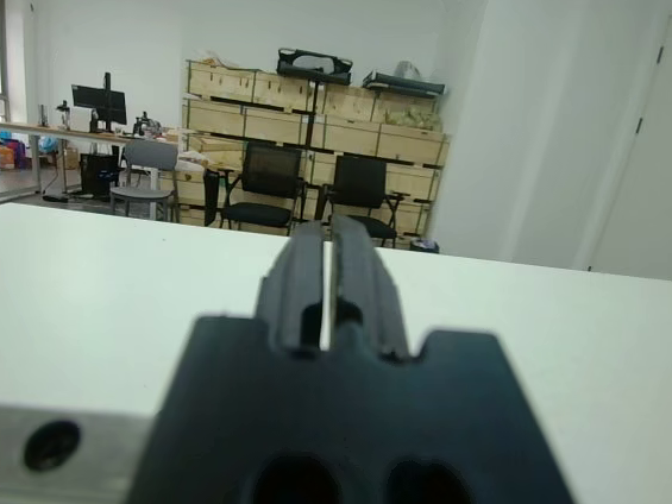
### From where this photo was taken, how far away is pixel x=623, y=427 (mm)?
264 millimetres

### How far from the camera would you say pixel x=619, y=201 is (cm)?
233.6 centimetres

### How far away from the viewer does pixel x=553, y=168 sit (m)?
2.518 metres

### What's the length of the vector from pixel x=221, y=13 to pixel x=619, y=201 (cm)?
341.7 centimetres

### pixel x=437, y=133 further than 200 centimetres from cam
Yes

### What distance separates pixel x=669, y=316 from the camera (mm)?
534 millimetres

